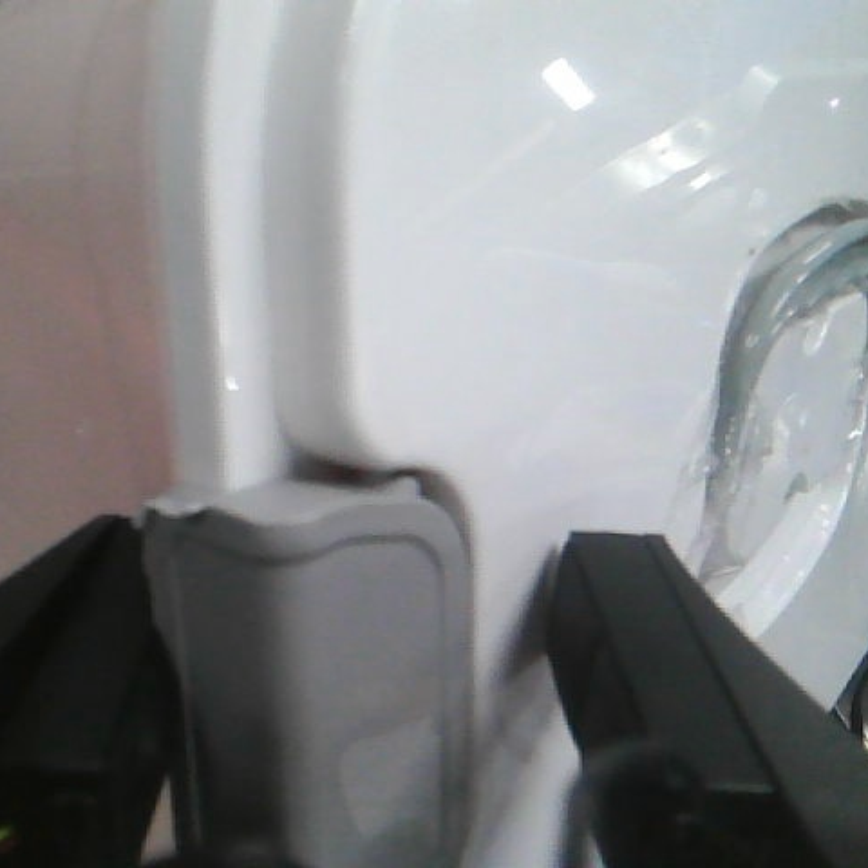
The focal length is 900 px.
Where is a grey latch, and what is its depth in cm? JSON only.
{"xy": [304, 668], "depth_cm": 8.3}
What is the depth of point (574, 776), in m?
0.131
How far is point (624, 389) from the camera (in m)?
0.130
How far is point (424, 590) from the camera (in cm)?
9.1
